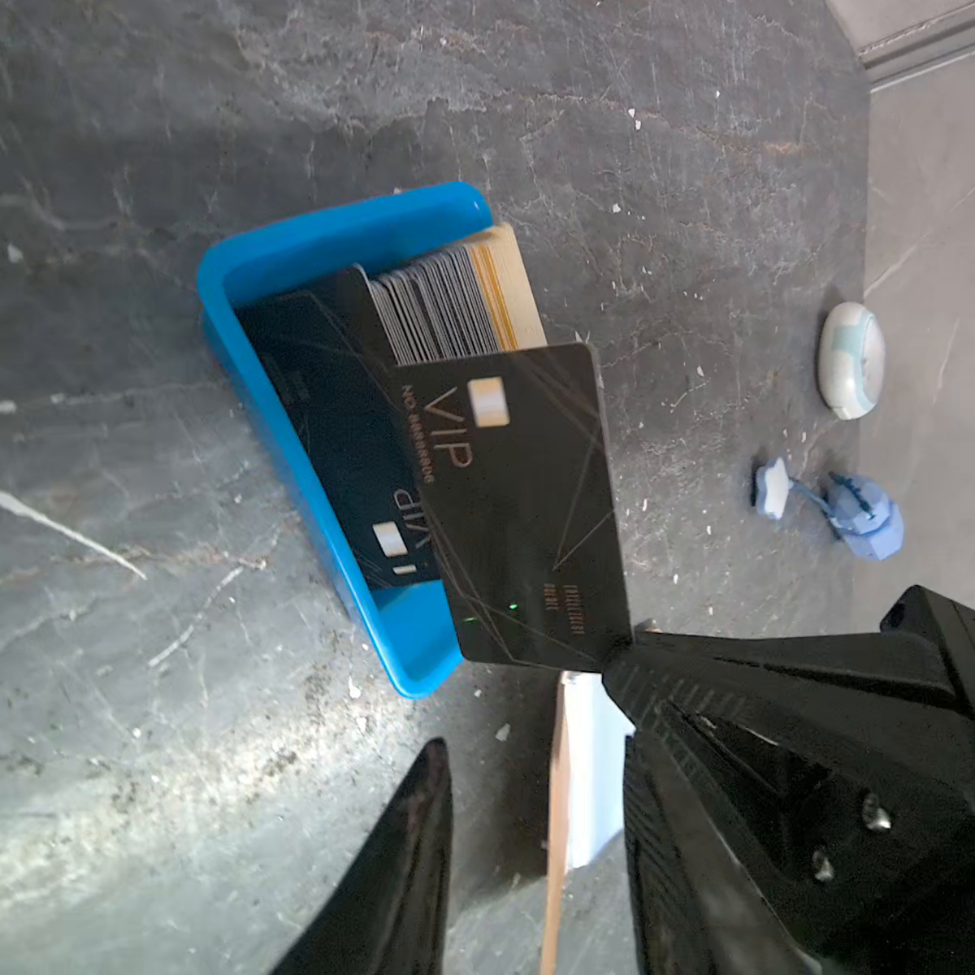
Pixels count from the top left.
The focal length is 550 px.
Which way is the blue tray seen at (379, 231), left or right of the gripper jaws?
Left
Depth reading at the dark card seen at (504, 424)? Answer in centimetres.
Approx. 13.0 centimeters
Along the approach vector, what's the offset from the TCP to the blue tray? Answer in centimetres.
Approx. 11.0 centimeters
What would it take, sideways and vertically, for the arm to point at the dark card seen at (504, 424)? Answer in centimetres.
0.8 centimeters left, then 3.7 centimeters up
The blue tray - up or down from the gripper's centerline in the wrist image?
Up
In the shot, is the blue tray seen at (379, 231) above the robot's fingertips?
Yes
